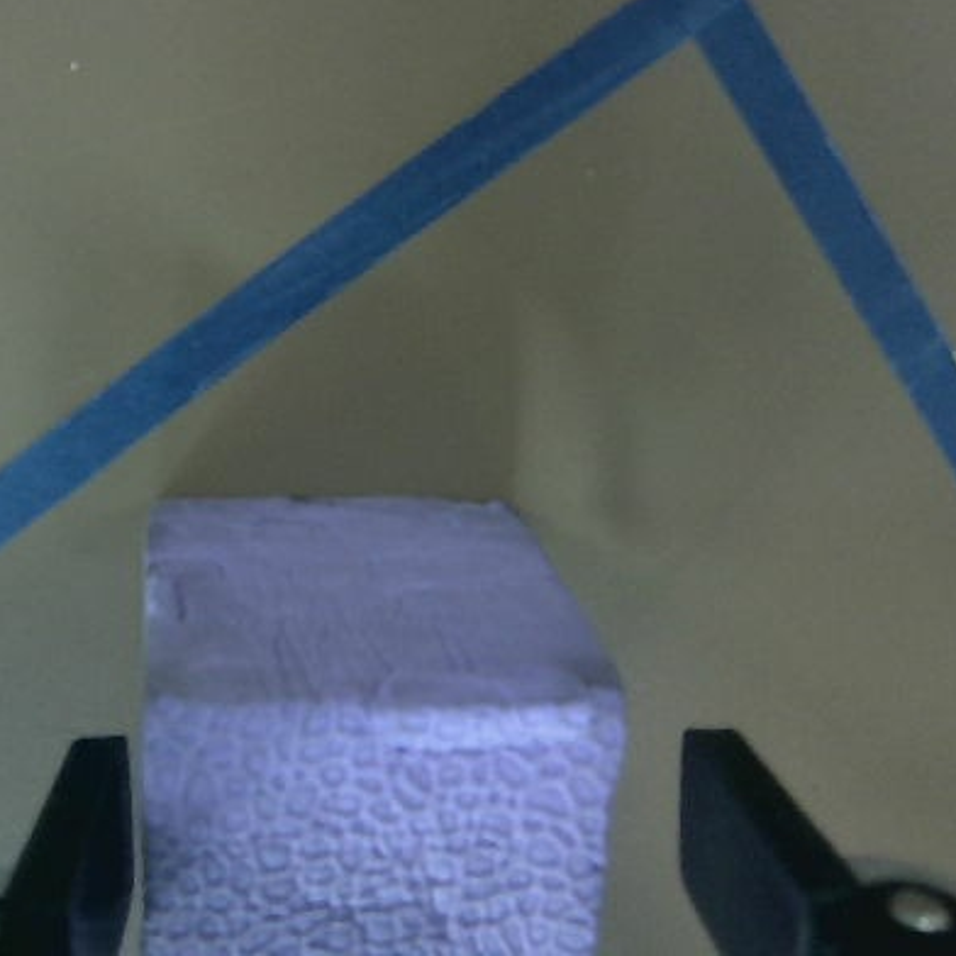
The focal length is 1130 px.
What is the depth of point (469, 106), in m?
0.172
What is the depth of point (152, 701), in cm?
12.3
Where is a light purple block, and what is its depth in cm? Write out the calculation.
Pixel: (384, 730)
Endpoints: (145, 727), (623, 727)
Size in pixels = 623 - 145 = 478 px
True size ≈ 5.3 cm
Distance = focal length × true size / size in pixels = 1130 × 5.3 / 478 = 12.5 cm
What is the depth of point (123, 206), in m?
0.172
